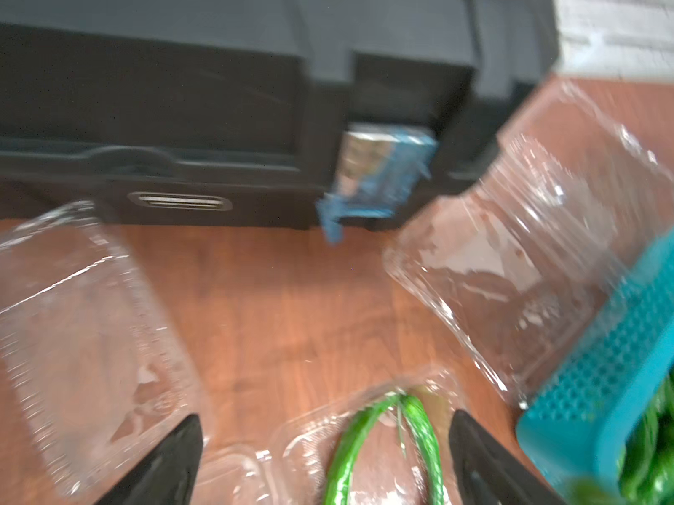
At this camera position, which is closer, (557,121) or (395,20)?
(395,20)

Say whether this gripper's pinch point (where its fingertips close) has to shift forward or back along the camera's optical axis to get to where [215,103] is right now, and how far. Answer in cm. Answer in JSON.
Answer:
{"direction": "forward", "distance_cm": 2.3}

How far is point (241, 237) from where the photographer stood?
0.25 metres

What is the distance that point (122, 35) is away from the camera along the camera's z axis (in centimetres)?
9.2

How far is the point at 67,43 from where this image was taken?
0.301 ft

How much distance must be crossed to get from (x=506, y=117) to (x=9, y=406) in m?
0.35

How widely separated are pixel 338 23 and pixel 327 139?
0.134 feet

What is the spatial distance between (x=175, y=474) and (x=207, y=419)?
0.15 metres

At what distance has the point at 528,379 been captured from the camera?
0.833ft

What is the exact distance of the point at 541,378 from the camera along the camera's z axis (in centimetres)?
25.6

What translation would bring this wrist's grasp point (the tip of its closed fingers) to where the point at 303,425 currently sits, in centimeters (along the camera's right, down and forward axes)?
(-2.4, 7.3, 12.1)

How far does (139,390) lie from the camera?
0.669ft

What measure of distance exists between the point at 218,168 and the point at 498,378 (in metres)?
0.27

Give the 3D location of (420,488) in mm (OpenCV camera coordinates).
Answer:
(64, 170, 217)

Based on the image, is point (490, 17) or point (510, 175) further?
point (510, 175)

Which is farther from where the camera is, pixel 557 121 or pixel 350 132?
pixel 557 121

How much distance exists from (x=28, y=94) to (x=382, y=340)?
24.5 centimetres

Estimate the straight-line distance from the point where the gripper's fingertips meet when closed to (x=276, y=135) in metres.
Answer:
0.12

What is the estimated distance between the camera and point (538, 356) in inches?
10.29

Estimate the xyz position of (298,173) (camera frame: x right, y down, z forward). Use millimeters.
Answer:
(-21, -40, 152)

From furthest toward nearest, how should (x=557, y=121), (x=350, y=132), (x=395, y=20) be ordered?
1. (x=557, y=121)
2. (x=350, y=132)
3. (x=395, y=20)

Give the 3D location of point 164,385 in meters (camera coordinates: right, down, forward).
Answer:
(-0.130, 0.093, 0.207)

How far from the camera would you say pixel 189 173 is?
14.7cm

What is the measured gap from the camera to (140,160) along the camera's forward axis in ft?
0.46

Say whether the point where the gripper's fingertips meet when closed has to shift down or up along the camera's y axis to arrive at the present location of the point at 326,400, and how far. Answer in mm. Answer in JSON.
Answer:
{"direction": "down", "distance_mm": 58}

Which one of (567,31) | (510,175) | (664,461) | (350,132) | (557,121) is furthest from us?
(567,31)

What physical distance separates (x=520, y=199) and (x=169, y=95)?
1.070ft
